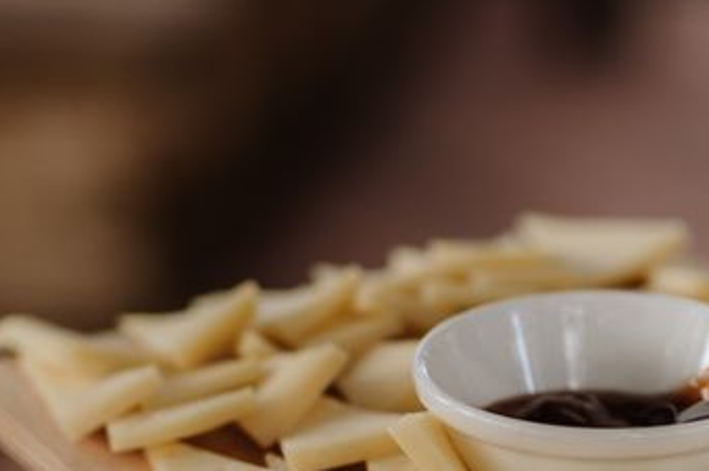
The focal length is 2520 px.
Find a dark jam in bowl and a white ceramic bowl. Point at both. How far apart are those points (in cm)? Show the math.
Dark jam in bowl: at (595, 407), depth: about 63.8 cm
White ceramic bowl: at (593, 361), depth: about 67.5 cm
Offset across the image: about 1.4 cm
Depth offset = 67.5 - 63.8 = 3.7 cm
Distance = sqrt(offset across the image^2 + depth offset^2) = sqrt(1.4^2 + 3.7^2) = 4.0 cm
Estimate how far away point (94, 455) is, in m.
0.678
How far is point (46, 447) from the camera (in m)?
0.685
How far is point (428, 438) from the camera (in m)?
0.617
